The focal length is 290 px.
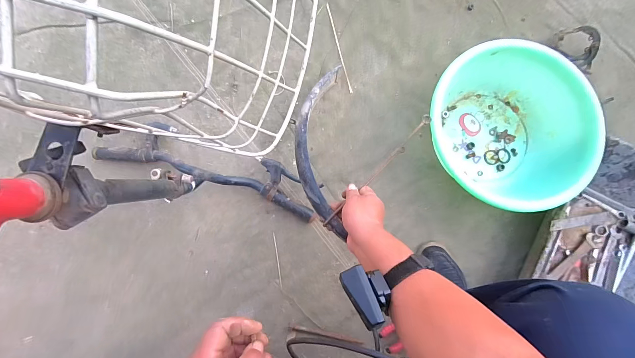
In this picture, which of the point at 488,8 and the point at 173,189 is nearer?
the point at 173,189

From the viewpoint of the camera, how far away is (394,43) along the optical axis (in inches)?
28.21

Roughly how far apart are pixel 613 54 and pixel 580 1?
156 millimetres

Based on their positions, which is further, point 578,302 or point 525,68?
point 525,68

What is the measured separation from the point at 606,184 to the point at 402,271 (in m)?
0.668

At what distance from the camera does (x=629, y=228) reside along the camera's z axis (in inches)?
26.79

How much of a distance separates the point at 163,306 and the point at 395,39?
2.711ft

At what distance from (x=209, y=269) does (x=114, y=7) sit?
2.185ft

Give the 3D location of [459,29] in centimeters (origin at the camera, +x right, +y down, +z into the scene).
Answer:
(35.8, -37.6, 73.5)

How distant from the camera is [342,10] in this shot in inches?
28.26

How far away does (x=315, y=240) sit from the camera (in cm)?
67.4

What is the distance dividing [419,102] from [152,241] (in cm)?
70.7

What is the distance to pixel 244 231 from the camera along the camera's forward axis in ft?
2.212

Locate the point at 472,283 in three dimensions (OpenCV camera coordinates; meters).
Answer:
(0.365, 0.246, 0.688)

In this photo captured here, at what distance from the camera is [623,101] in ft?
2.342

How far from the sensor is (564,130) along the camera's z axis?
63.9 centimetres

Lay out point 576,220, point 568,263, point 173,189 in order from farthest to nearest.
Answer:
point 568,263 → point 576,220 → point 173,189

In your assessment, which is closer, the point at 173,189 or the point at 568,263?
the point at 173,189

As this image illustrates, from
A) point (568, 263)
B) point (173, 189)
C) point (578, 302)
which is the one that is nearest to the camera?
point (578, 302)

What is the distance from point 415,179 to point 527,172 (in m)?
0.252

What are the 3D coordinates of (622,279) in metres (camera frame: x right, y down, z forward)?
(0.710, 0.235, 0.679)

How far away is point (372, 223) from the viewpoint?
1.367ft

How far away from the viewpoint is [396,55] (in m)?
0.715
